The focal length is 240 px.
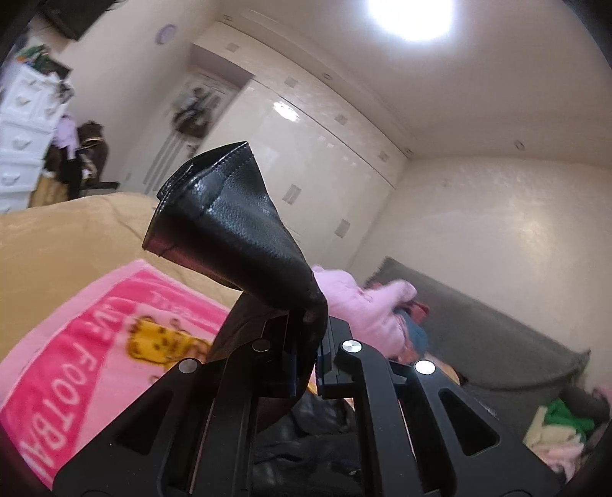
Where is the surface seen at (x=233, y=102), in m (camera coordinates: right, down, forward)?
(-0.813, -1.593, 2.223)

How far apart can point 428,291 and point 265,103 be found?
8.446 feet

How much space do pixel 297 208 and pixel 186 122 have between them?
188.3 cm

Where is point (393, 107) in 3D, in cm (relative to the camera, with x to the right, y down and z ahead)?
(106.3, -166.0, 238.9)

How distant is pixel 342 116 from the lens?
2691 millimetres

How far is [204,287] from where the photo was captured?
2.613ft

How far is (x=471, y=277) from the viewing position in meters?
1.64

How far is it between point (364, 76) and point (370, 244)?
213.5 centimetres

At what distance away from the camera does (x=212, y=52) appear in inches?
76.64

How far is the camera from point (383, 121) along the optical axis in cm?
271.8

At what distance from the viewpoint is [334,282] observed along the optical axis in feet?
3.41

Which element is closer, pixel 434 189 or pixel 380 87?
pixel 380 87

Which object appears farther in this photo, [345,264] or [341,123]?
[345,264]

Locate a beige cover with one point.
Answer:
(69,229)

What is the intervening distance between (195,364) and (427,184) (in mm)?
3162

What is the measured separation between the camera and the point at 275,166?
8.471ft

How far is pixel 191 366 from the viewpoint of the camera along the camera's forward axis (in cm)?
6.3

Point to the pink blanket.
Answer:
(95,336)

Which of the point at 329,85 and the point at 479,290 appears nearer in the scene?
the point at 479,290
